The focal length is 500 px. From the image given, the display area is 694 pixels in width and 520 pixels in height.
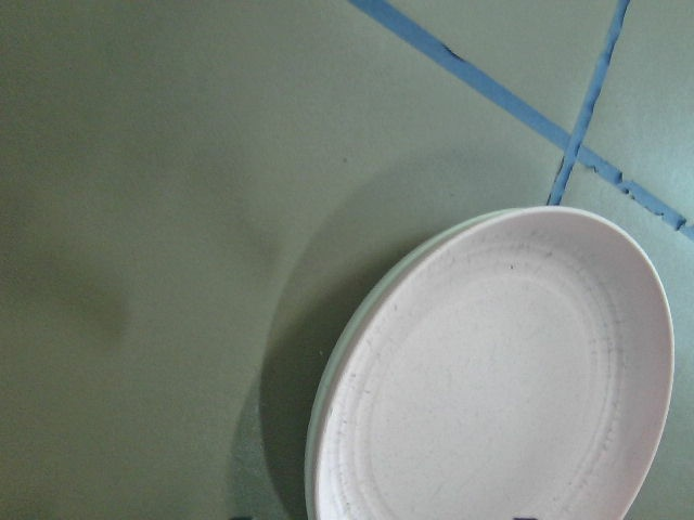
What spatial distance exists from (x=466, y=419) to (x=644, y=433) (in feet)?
0.405

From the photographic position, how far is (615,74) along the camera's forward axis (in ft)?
0.976

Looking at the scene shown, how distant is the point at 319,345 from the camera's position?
23.7 centimetres

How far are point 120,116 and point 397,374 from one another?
0.164 meters

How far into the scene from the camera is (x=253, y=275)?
22.1 cm

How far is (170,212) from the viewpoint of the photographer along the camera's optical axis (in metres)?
0.204

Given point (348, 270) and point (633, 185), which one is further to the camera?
point (633, 185)

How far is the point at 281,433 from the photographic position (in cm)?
23.4

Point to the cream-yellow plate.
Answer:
(350, 332)

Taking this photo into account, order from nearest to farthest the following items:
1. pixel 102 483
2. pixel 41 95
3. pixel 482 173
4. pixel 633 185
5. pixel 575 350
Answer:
pixel 41 95 → pixel 102 483 → pixel 482 173 → pixel 575 350 → pixel 633 185

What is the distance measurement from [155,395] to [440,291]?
13.7 cm

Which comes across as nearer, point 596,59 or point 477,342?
point 477,342

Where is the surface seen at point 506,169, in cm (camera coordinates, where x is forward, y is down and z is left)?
(27.1, -5.0, -8.5)

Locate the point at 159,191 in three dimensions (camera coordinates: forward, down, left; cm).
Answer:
(20.2, -2.9, 7.5)

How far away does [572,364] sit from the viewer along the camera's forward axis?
0.950 ft

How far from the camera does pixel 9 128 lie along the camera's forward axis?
0.589ft

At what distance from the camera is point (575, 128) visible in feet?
0.950

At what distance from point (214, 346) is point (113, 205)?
0.071 meters
